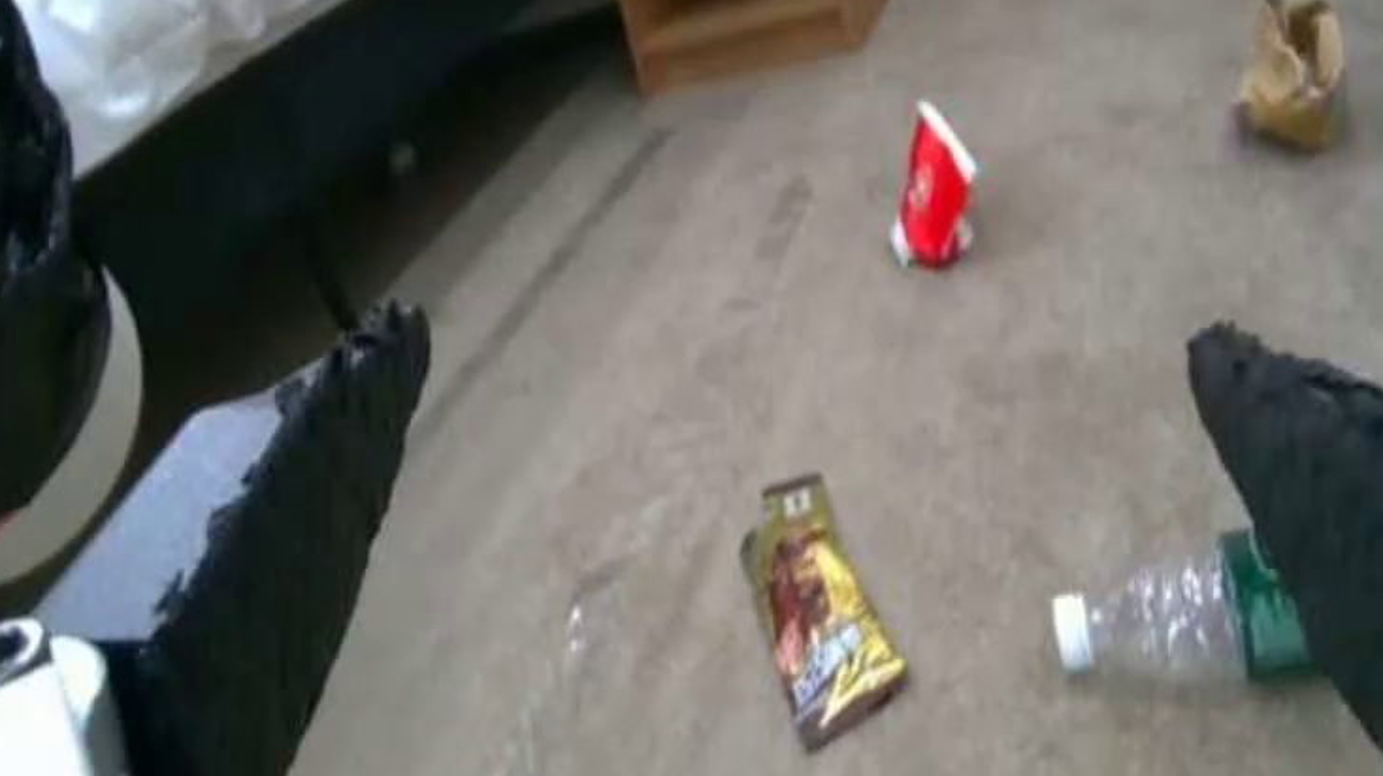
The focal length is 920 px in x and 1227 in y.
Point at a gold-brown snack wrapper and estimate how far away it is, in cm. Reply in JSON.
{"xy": [837, 660], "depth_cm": 59.5}
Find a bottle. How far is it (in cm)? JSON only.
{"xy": [1214, 618], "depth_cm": 49.2}
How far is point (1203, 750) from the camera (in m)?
0.49
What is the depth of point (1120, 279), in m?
0.81
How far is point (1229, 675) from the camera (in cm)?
49.7
